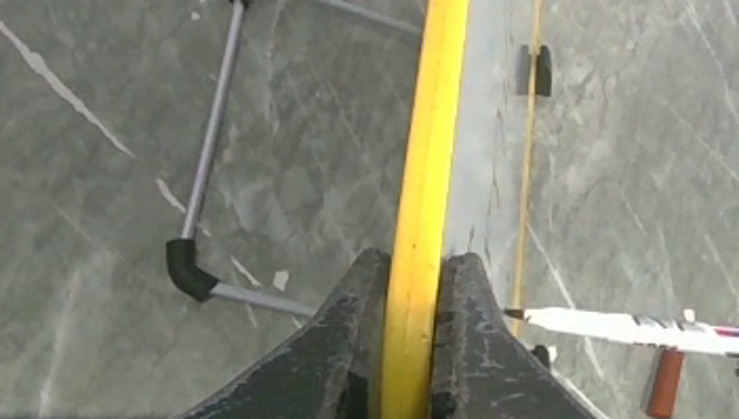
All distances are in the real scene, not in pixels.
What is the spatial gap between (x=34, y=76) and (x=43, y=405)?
12.1 centimetres

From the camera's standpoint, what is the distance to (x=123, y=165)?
35.8 centimetres

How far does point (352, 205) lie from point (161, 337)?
0.102 meters

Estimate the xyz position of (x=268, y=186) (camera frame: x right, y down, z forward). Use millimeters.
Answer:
(-41, -10, 384)

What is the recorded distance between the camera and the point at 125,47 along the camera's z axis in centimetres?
37.4

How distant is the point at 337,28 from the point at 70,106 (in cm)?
13.3

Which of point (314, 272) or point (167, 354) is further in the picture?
point (314, 272)

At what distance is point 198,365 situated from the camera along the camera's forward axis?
348 mm

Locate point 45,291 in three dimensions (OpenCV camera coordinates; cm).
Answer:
(-11.2, 2.8, 33.0)

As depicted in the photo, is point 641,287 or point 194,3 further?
point 641,287

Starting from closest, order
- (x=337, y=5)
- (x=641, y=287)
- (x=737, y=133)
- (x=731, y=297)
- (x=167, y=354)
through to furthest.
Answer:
(x=167, y=354), (x=337, y=5), (x=641, y=287), (x=731, y=297), (x=737, y=133)

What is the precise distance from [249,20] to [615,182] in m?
0.222

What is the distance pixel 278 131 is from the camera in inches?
15.59

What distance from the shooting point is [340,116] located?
41.4cm

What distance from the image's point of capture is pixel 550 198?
0.468m

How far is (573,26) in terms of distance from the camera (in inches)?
20.63

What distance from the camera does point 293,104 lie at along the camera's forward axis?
1.324 ft

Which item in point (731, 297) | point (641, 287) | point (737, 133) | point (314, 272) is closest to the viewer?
point (314, 272)

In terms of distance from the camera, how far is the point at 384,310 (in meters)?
0.114

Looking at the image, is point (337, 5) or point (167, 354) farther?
point (337, 5)

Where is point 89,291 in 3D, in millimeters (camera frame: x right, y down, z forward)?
(-99, 29, 337)

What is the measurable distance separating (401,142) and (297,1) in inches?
3.21
